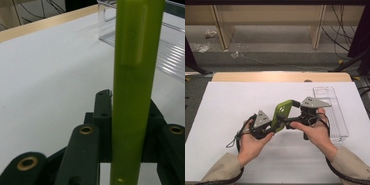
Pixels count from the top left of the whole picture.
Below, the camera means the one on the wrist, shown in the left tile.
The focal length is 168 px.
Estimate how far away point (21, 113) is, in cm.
20.4
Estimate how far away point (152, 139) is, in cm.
8.0
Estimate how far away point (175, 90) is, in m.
0.251
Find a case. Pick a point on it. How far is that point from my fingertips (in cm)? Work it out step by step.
Where the fingertips would meet: pixel (121, 103), depth ≈ 11.4 cm
Case: pixel (134, 89), depth ≈ 6.5 cm
Forward = object depth - fingertip depth = 6.5 - 11.4 = -4.9 cm
Right of the fingertips ≈ 0.1 cm
Down from the fingertips ≈ -0.9 cm
Straight-line distance = √(forward² + right² + down²) = √((-4.9)² + 0.1² + (-0.9)²) = 5.0 cm
